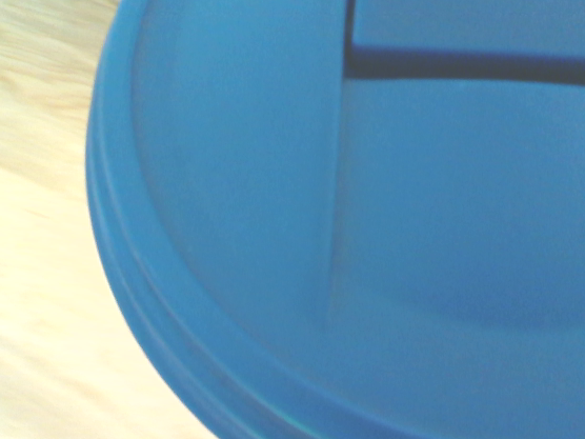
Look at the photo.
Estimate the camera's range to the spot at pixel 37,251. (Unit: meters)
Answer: about 0.447 meters
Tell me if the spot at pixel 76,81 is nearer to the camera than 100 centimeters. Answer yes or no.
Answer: yes
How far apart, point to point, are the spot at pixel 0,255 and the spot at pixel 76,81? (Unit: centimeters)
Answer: about 14.2 centimeters
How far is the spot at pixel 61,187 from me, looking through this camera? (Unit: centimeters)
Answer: about 46.2 centimeters
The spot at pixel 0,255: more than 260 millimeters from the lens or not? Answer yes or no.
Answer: yes
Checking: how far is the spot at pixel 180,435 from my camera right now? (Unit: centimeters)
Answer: about 41.1 centimeters
